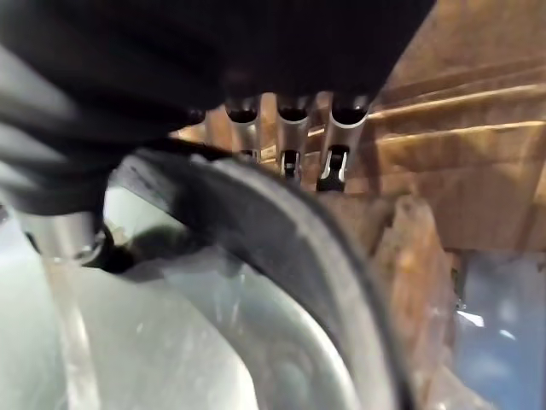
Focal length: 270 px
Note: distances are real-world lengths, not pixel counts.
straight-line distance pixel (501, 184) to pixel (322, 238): 12.6 cm
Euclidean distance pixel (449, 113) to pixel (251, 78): 9.6 cm
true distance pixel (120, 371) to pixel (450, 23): 15.6 cm
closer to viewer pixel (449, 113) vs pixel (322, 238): pixel (322, 238)
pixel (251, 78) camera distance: 6.7 cm
